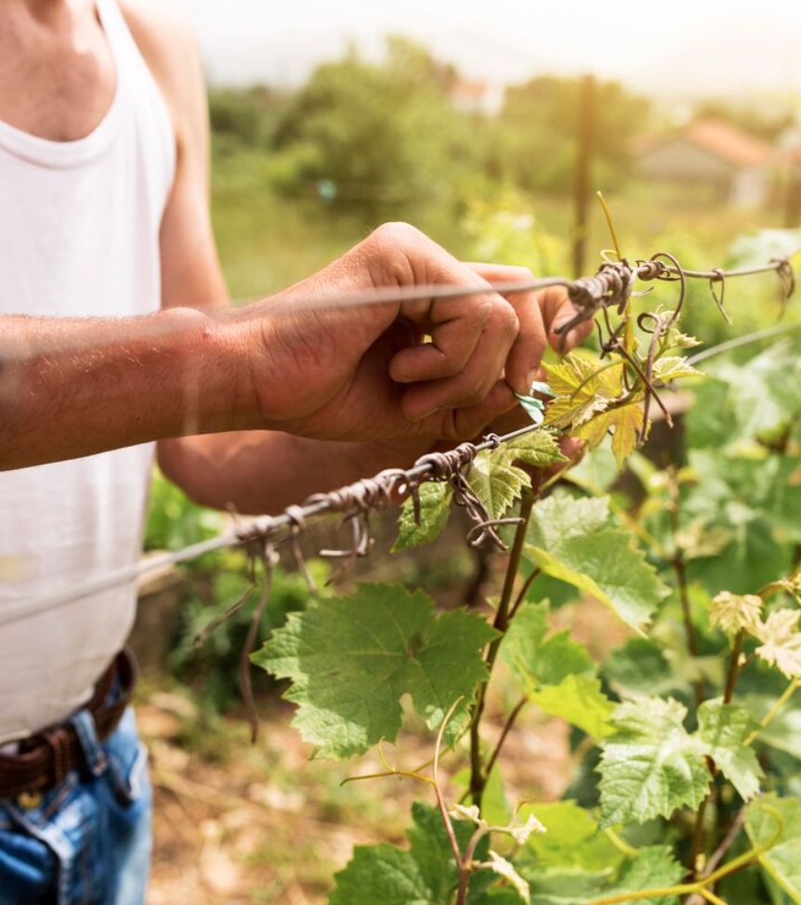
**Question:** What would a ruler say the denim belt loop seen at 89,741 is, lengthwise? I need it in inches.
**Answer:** 2.0

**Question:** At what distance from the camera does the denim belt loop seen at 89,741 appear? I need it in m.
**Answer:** 1.131

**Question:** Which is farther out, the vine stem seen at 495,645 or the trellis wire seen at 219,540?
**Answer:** vine stem

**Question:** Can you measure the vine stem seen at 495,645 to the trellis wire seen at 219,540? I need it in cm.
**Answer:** 22.9

